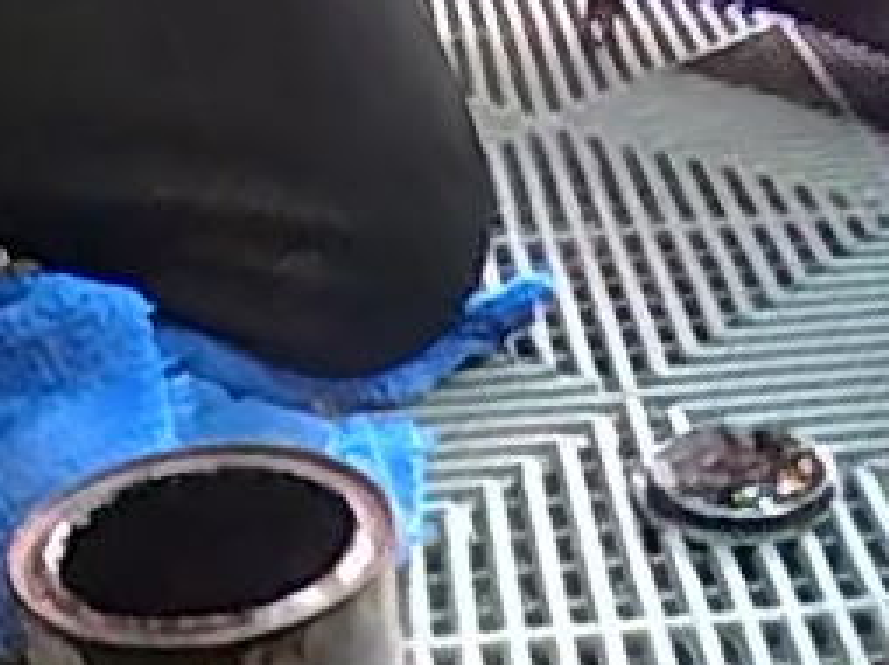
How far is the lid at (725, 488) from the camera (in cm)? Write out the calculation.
Edge pixels: (638, 477), (836, 487)
Actual size ≈ 6.2 cm
Apparent size = √((836 − 638)² + (487 − 477)²) = 198 px
Focal length ≈ 1960 px
Depth = focal length × actual size ÷ apparent size = 1960 × 6.2 ÷ 198 = 61.4 cm
